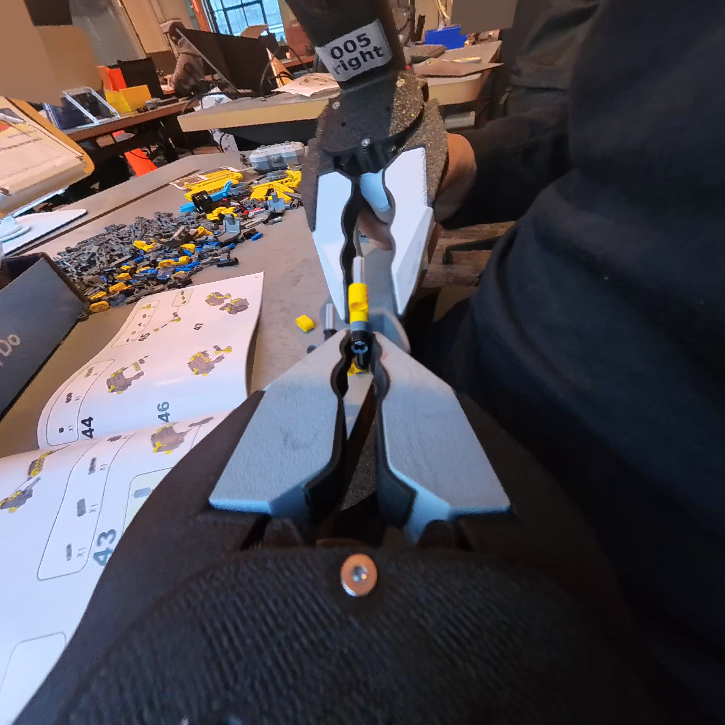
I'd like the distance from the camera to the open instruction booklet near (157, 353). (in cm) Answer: Maybe 22.5 centimeters.
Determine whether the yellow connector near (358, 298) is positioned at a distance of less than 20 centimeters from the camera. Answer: Yes
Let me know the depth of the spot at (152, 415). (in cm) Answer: 18.6 centimeters from the camera.
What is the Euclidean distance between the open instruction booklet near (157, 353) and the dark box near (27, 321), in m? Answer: I get 0.118 meters.
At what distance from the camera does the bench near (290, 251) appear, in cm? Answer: Estimated at 34.1 centimeters.
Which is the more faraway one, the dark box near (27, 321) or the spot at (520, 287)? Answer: The dark box near (27, 321) sits farther back.
